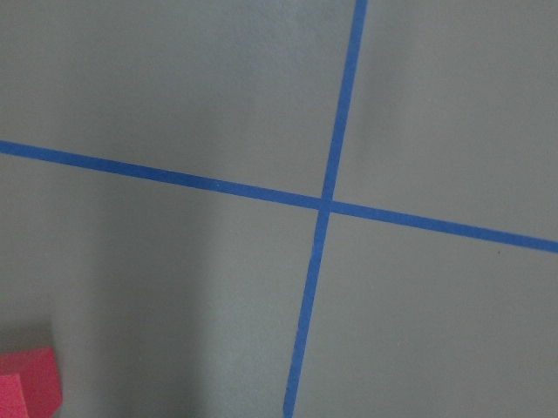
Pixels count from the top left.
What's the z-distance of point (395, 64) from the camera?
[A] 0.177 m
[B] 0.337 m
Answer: B
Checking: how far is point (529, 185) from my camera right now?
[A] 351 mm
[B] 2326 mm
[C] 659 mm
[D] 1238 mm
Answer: A
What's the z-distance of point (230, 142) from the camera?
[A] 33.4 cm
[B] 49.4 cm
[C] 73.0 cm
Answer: A
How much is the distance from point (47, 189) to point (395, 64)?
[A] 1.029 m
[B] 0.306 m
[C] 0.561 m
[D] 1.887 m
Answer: B
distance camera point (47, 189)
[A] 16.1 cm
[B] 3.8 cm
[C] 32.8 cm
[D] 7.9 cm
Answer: C
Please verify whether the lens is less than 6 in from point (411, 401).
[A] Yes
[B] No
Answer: B
